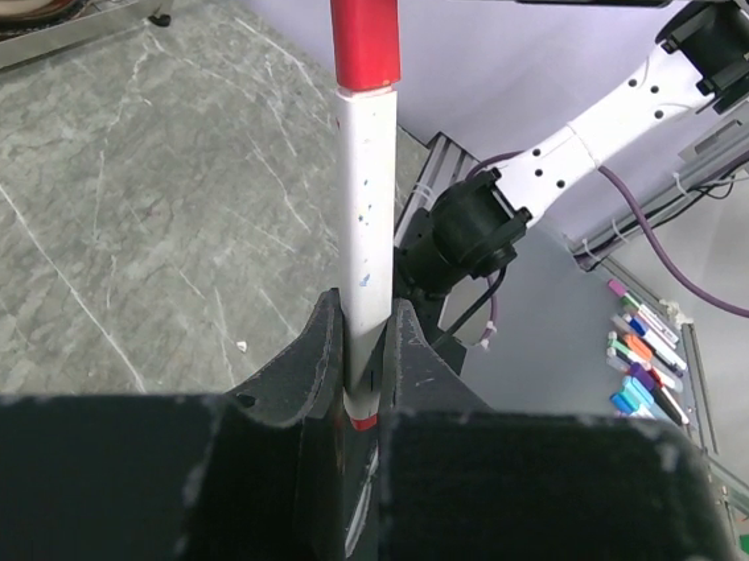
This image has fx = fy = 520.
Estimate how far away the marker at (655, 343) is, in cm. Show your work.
Physical size ≈ 12.7 cm
Endpoints: (626, 314), (684, 372)
Apparent size = sqrt((684 - 626)^2 + (372 - 314)^2) = 82 px
Distance from the camera = focal length * physical size / apparent size = 520 * 12.7 / 82 = 80.5 cm
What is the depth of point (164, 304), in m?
0.399
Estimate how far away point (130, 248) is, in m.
0.408
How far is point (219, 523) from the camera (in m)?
0.034
